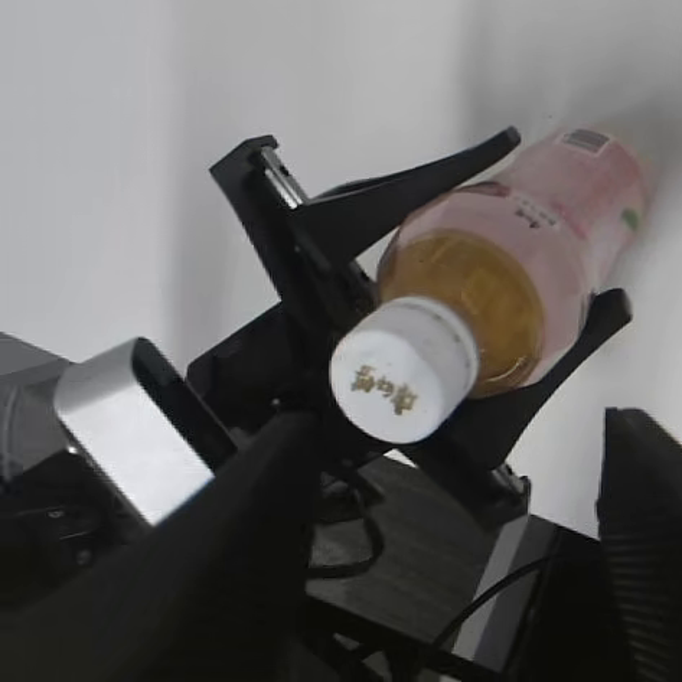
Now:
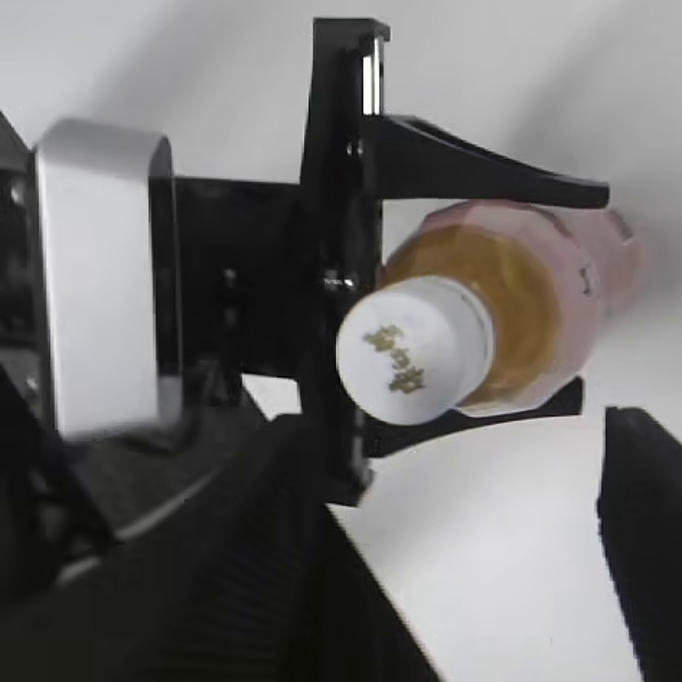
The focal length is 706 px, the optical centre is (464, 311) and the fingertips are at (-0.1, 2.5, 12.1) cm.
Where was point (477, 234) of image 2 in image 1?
[408, 246]
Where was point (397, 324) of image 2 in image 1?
[364, 362]
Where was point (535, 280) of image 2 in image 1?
[475, 251]
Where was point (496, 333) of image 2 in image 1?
[462, 314]
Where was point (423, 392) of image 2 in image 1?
[420, 401]
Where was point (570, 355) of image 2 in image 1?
[555, 288]
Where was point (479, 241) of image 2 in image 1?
[415, 249]
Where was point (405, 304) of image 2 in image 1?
[357, 343]
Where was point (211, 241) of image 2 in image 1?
[248, 385]
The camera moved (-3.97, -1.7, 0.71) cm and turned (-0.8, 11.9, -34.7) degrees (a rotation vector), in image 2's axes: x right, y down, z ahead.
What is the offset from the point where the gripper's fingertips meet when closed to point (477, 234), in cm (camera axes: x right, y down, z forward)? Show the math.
Match in image 1: (408, 246)
Lens distortion: small
Without the rotation = (408, 246) rotated by (0.8, -11.9, 34.7) degrees = (317, 169)
Disparity in x = 317 − 477 = -160 px
Pixels from centre = 317 − 464 = -147 px
Depth = (focal length × move right − pixels from centre × move ahead) / disparity = (706 × (-3.97) − (-147) × 0.71) / (-160) = (-2802.82 − (-104.37)) / (-160) = -2698.45 / (-160) = 16.9 cm
Right of the camera = (x − centre x) × depth / focal length = (477 − 464) × 16.9 / 706 = 0.3 cm
Down from the camera = (y − centre y) × depth / focal length = (234 − 311) × 16.9 / 706 = -1.8 cm
Offset = (right, down, depth) − fingertips = (0.3, -1.8, 16.9) − (-0.1, 2.5, 12.1) = (0.4, -4.3, 4.8) cm
Would the fingertips close on that exact spot? no
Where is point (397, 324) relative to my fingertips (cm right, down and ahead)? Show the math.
Match in image 1: (364, 362)
Lens distortion: small
Without the rotation = (364, 362) rotated by (0.8, -11.9, 34.7) degrees = (208, 241)
Disparity in x = 208 − 397 = -189 px
Pixels from centre = 208 − 464 = -256 px
Depth = (focal length × move right − pixels from centre × move ahead) / disparity = (706 × (-3.97) − (-256) × 0.71) / (-189) = (-2802.82 − (-181.76)) / (-189) = -2621.06 / (-189) = 13.9 cm
Right of the camera = (x − centre x) × depth / focal length = (397 − 464) × 13.9 / 706 = -1.3 cm
Down from the camera = (y − centre y) × depth / focal length = (324 − 311) × 13.9 / 706 = 0.3 cm
Offset = (right, down, depth) − fingertips = (-1.3, 0.3, 13.9) − (-0.1, 2.5, 12.1) = (-1.2, -2.2, 1.8) cm
Would the fingertips close on that exact spot? no
